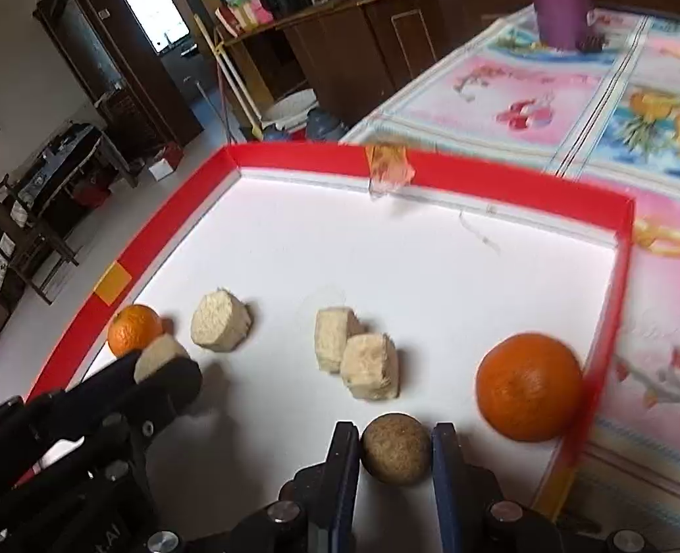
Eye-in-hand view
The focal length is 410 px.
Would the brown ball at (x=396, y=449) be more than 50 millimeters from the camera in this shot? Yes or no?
Yes

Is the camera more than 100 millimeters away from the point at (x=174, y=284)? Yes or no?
Yes

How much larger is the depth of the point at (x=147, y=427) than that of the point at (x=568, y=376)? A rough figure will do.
24 millimeters

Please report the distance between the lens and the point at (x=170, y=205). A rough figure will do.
250 millimeters

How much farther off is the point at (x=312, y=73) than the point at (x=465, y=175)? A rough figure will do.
1299 millimeters

